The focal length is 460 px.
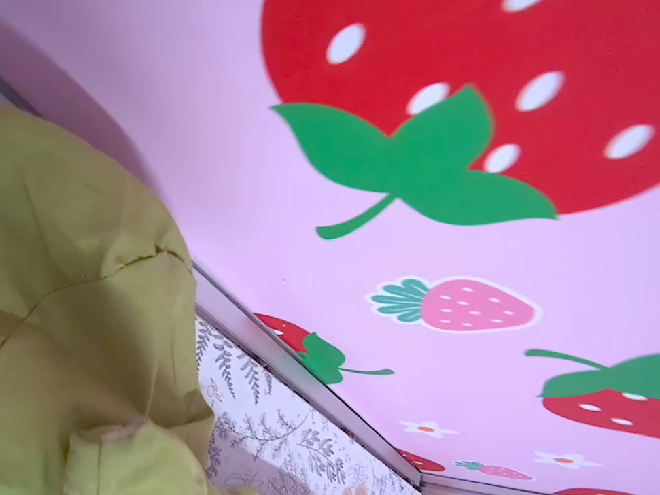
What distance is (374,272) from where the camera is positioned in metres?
0.30

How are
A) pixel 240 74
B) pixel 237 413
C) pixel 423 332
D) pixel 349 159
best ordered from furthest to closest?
1. pixel 423 332
2. pixel 237 413
3. pixel 349 159
4. pixel 240 74

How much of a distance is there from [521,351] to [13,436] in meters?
0.33

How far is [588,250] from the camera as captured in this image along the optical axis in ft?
0.84

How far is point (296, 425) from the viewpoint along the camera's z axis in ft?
1.26

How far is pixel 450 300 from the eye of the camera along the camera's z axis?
311mm

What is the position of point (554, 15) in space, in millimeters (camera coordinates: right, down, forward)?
(64, -63, 169)

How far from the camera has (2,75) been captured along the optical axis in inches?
7.83

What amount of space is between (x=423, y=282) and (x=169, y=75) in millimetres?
183

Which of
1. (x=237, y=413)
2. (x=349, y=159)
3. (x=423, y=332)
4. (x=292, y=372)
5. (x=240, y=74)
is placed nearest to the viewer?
(x=240, y=74)

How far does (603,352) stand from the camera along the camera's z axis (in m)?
0.34

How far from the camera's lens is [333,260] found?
293 millimetres

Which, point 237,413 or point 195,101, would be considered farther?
point 237,413

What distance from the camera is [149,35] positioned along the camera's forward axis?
18.2 cm

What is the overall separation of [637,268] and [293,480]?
0.27 meters

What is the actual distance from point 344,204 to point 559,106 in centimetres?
9.5

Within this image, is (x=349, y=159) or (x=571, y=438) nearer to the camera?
(x=349, y=159)

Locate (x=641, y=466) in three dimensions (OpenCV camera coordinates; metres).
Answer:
(0.306, 0.209, 0.510)

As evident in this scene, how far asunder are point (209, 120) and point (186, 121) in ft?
0.04

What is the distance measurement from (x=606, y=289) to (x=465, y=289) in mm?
67

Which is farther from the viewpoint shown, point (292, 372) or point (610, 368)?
point (292, 372)

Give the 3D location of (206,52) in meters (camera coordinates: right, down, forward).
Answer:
(-0.050, -0.071, 0.187)

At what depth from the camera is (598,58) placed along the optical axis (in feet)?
0.59
